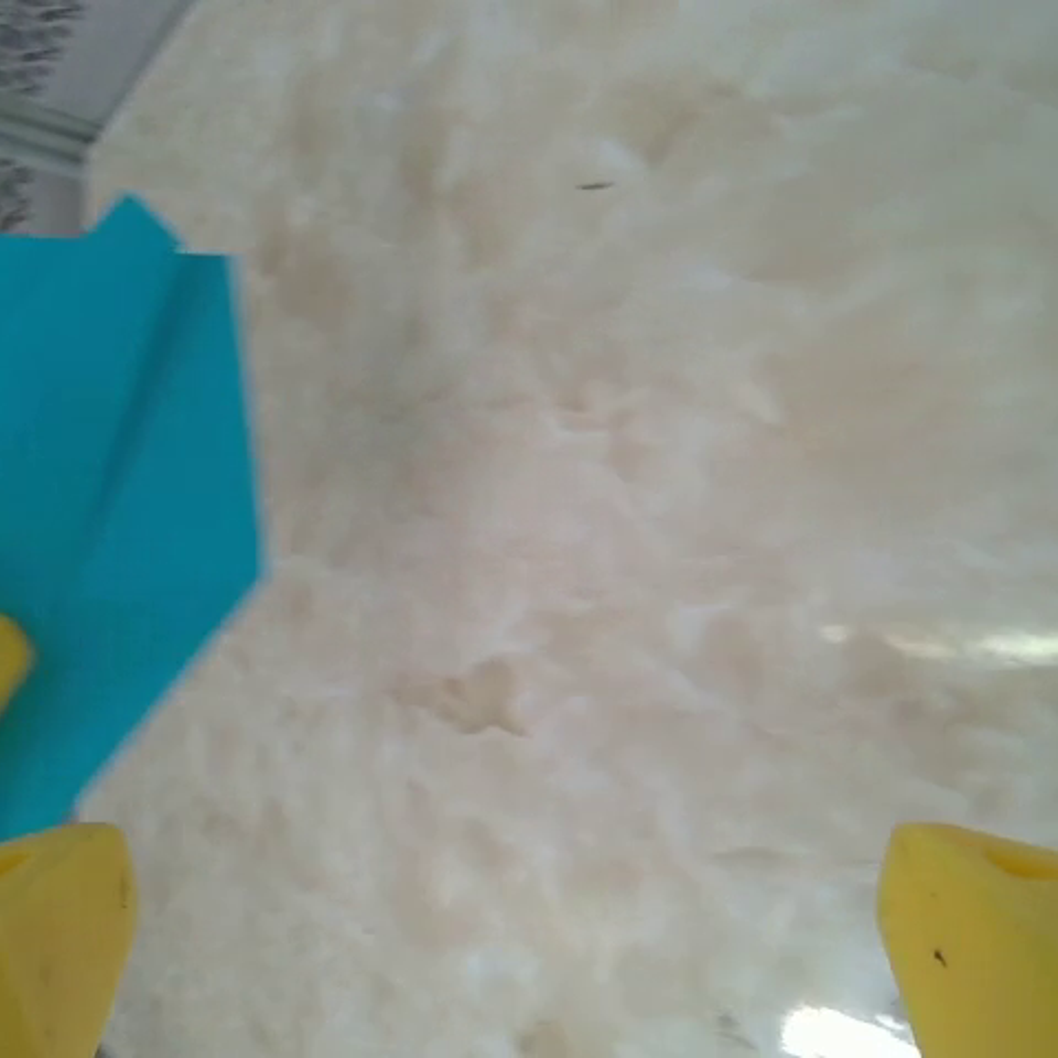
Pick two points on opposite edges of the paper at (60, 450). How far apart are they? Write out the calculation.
True size: about 13.4 cm
Edge pixels: (32, 238), (102, 763)
Size in the image = sqrt((102 - 32)^2 + (763 - 238)^2) = 530 px
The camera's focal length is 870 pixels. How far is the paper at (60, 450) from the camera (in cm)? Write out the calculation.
Distance = focal length * true size / size in the image = 870 * 13.4 / 530 = 22.0 cm
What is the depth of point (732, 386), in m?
0.236
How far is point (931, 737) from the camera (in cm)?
19.3
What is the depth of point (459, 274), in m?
0.330
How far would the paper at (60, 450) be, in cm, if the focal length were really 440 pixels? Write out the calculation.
Distance = focal length * true size / size in the image = 440 * 13.4 / 530 = 11.1 cm
